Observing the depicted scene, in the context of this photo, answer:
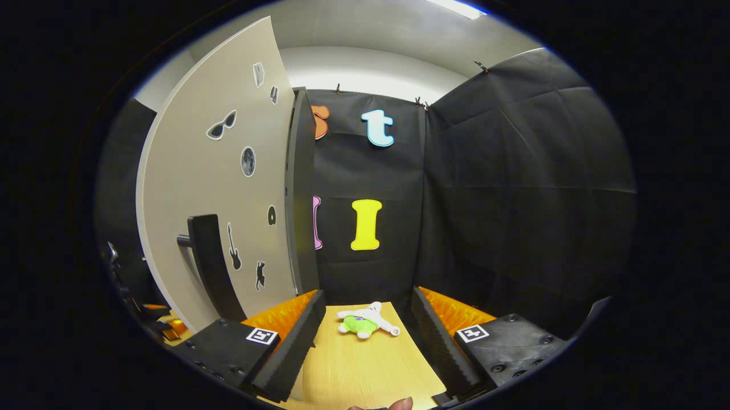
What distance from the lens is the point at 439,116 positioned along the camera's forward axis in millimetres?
947

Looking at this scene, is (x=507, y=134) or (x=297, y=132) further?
(x=507, y=134)

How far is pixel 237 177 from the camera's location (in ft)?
0.61

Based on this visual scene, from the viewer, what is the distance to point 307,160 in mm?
574

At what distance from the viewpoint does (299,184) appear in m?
0.48

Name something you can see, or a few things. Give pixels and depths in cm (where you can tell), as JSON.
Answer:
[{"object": "open door", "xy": [219, 188], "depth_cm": 14.9}, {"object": "tabletop", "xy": [365, 365]}]

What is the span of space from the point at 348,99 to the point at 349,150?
39.8 cm

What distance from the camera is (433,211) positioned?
1059mm

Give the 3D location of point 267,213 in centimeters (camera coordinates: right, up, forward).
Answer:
(-17.7, -0.8, 29.5)

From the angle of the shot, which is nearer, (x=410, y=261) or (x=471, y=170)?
(x=471, y=170)

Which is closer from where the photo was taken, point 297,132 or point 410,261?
point 297,132

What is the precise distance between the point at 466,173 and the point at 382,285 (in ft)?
2.99

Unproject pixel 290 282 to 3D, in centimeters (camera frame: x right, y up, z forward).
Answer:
(-18.6, -20.4, 39.2)

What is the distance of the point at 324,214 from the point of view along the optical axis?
96.3 centimetres

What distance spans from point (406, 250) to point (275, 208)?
37.68 inches

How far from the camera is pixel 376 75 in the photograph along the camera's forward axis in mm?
1005

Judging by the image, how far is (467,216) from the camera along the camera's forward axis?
76.8 cm

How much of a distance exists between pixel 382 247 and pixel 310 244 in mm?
557
